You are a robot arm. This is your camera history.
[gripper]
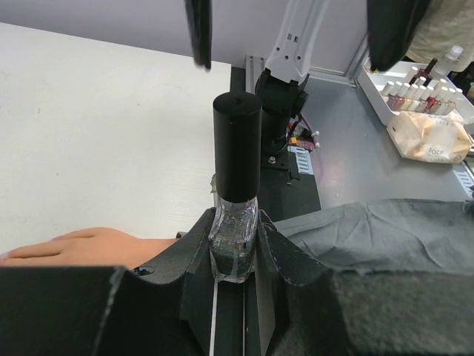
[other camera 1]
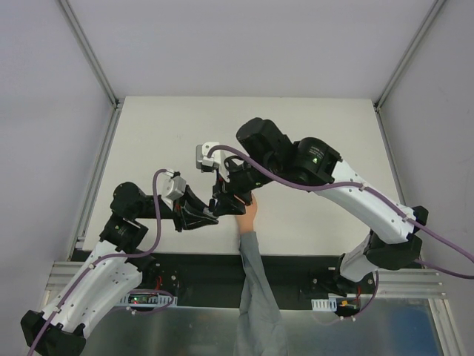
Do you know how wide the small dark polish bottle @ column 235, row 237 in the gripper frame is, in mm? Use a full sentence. The small dark polish bottle @ column 235, row 237 in the gripper frame measures 16 mm across.
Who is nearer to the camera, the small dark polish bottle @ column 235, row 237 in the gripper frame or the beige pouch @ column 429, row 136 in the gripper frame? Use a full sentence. Weighing the small dark polish bottle @ column 235, row 237 in the gripper frame against the beige pouch @ column 429, row 136 in the gripper frame for camera distance, the nearer is the small dark polish bottle.
